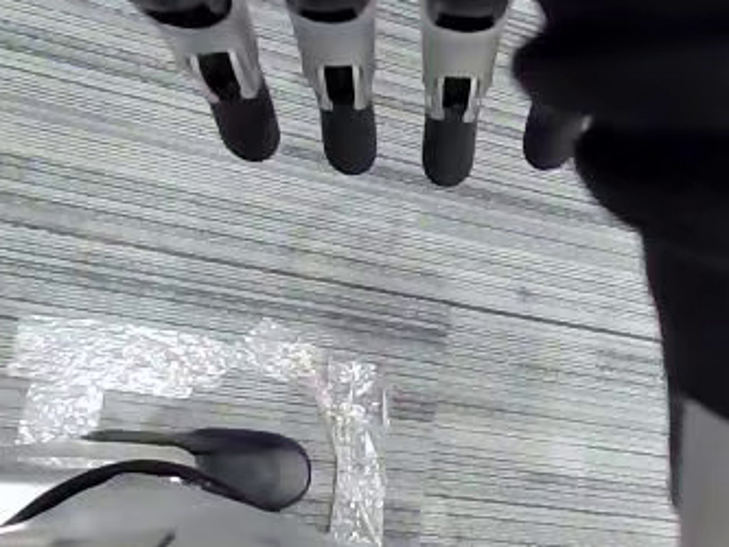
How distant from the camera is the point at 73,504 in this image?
27.4 cm

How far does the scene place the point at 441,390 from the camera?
602 mm

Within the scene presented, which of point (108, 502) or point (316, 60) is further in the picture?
point (108, 502)

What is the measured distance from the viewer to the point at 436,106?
0.552ft

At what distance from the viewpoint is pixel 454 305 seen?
0.61 metres

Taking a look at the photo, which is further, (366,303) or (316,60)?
(366,303)

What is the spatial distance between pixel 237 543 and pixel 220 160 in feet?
1.51

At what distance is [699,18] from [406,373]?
567mm

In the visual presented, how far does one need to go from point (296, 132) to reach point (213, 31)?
1.538 ft

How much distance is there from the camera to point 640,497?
2.054ft

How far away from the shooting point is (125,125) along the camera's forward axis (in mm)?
586

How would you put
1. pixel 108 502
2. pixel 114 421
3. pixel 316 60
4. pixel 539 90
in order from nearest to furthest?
pixel 539 90 → pixel 316 60 → pixel 108 502 → pixel 114 421

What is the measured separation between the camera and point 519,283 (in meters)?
0.63

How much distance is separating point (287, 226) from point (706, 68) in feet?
1.84

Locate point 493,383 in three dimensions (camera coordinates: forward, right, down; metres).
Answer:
(0.612, 0.121, 0.105)

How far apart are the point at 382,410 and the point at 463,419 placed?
0.253 ft

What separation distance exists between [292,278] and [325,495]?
18.7 cm

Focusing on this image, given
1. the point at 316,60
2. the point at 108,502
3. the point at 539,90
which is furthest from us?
the point at 108,502

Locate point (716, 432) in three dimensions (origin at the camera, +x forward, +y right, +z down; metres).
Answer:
(0.062, 0.035, 0.016)

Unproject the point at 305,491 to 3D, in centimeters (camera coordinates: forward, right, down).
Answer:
(54.6, -4.8, 17.8)

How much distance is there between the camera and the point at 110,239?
57.0cm

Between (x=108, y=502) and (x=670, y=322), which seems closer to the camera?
(x=670, y=322)

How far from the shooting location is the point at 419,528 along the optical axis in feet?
1.91
